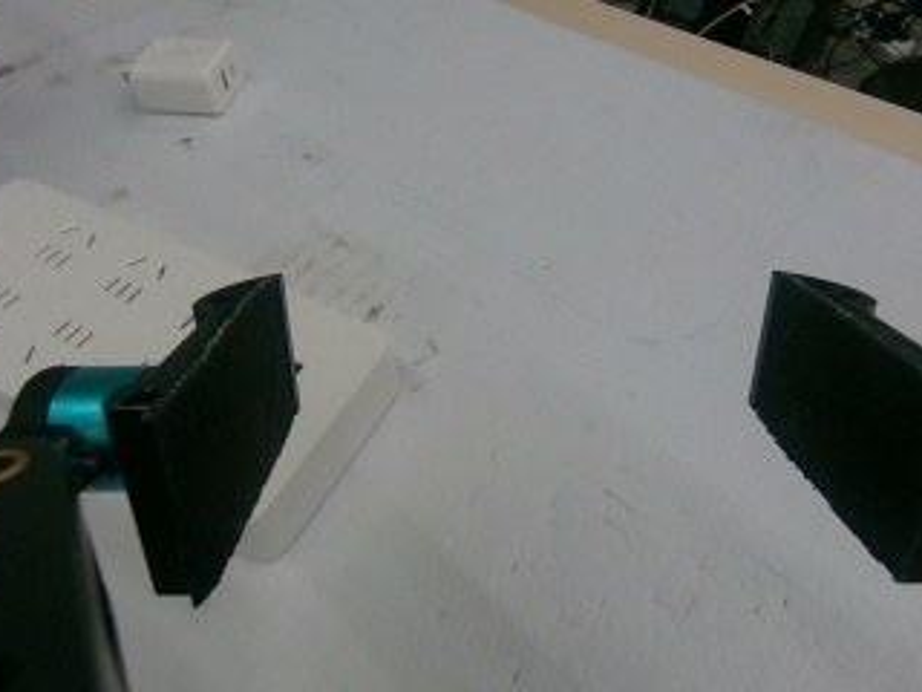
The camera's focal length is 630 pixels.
If the box drawn around the power strip is expanded until it covers the white charger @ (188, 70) too, which vertical edge of the box stays where it was, the right or left one?
a: right b: left
=> b: left
If the photo were rotated 180 degrees, which side of the power strip would the white charger be on, left or right?
a: right b: left
=> b: left
